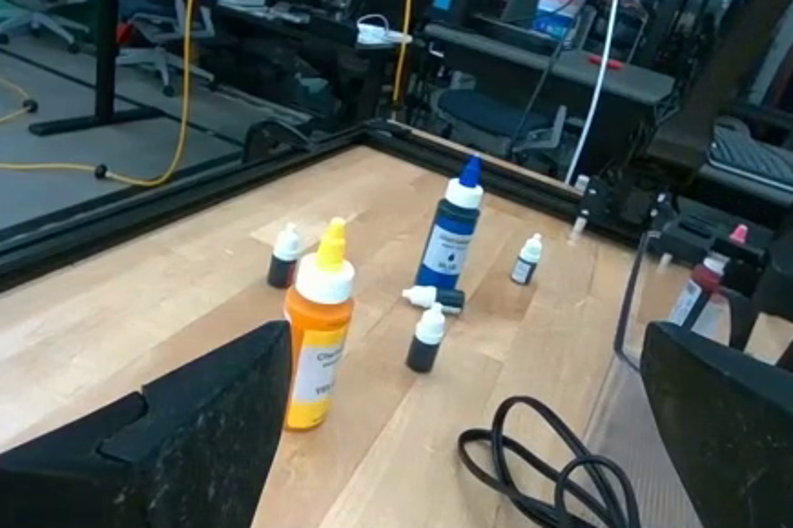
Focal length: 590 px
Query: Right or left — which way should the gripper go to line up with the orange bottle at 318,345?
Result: Left.
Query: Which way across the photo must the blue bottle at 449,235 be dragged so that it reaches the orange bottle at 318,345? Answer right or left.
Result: Left.
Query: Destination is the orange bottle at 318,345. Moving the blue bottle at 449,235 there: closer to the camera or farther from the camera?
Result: Closer.
